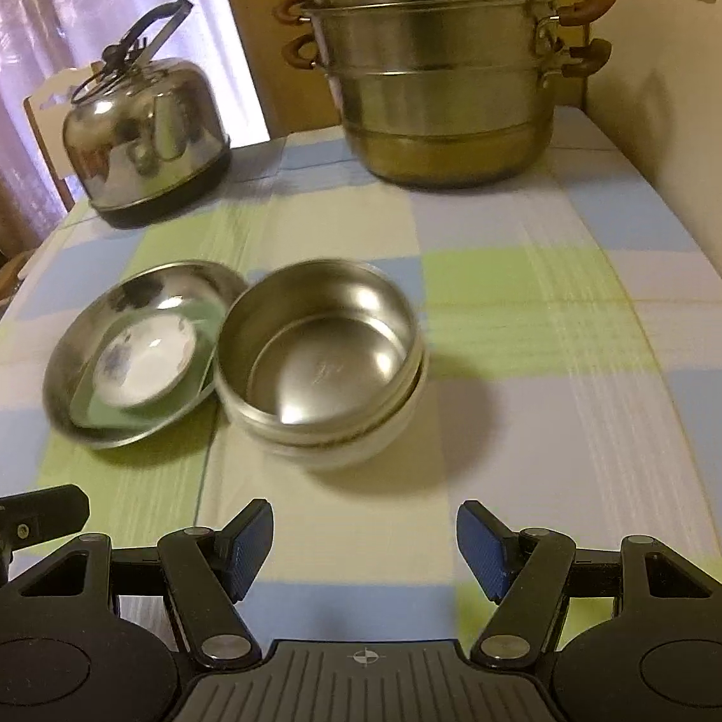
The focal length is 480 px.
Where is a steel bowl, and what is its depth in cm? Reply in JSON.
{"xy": [318, 356], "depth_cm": 29.9}
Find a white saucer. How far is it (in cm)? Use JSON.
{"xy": [148, 356], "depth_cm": 40.0}
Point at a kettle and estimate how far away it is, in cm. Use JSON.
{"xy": [144, 137], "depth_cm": 47.2}
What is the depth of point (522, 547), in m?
0.10
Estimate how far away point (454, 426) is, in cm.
31.0
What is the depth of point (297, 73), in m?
0.57
